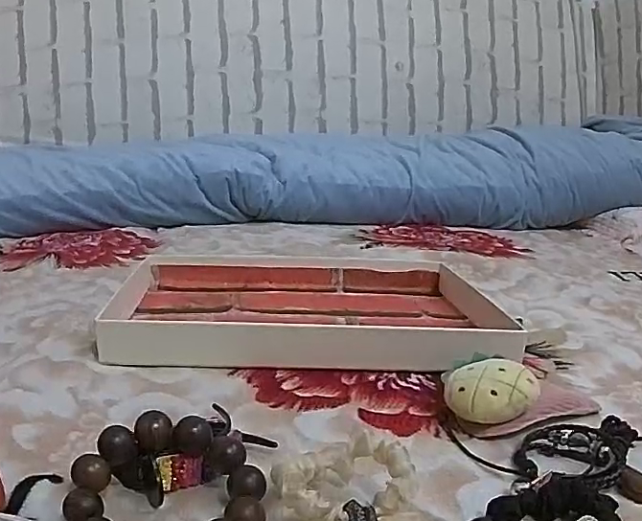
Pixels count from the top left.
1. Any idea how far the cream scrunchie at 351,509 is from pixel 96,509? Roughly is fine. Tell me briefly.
The vector from the cream scrunchie at 351,509 to pixel 96,509 has a length of 11 cm.
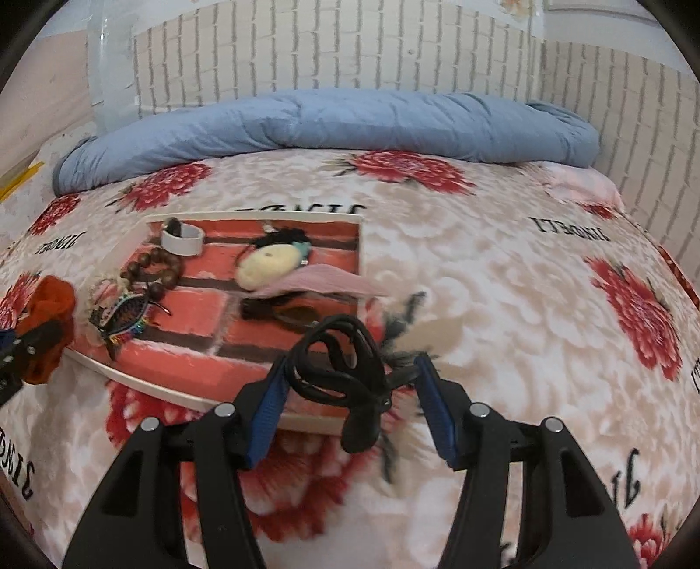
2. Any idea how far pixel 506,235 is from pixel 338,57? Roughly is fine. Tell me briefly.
The vector from pixel 506,235 to pixel 338,57 has a length of 94 cm.
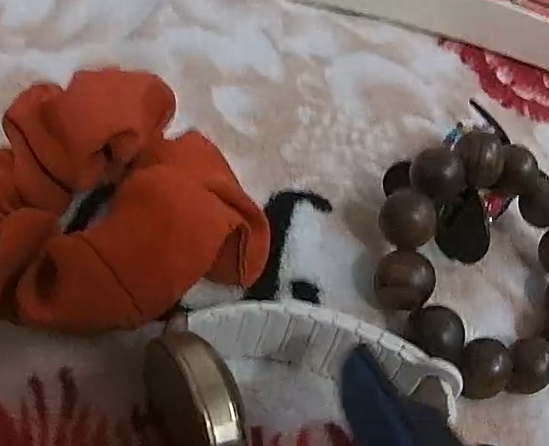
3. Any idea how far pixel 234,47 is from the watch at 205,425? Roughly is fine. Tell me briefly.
The vector from pixel 234,47 to the watch at 205,425 has a length of 19 cm.
